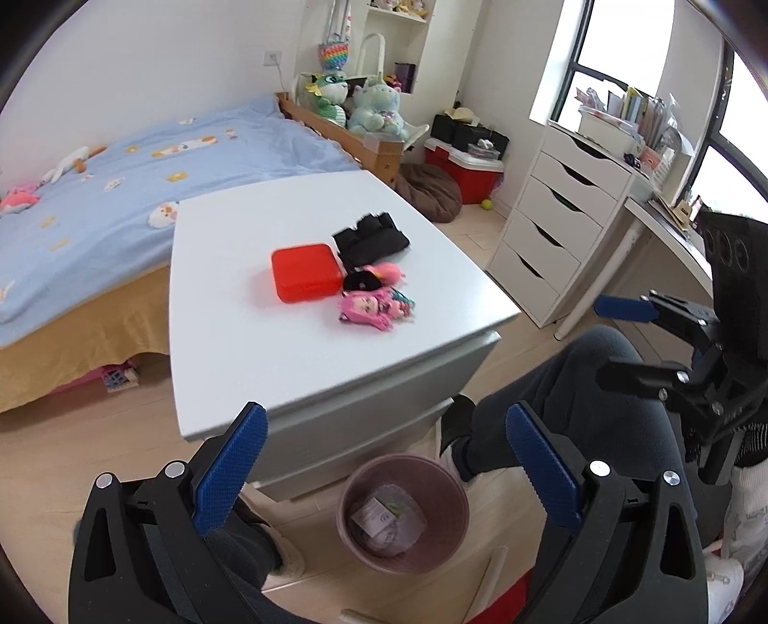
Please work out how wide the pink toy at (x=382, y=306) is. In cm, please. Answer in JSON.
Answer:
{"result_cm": 3.2}
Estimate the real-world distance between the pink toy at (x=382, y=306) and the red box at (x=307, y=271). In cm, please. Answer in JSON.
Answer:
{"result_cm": 7.7}
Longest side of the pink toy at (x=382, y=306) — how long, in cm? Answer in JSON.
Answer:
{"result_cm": 6.2}
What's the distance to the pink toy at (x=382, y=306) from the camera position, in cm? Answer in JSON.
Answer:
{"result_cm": 25.6}
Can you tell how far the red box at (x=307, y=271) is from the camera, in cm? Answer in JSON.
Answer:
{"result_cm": 26.3}
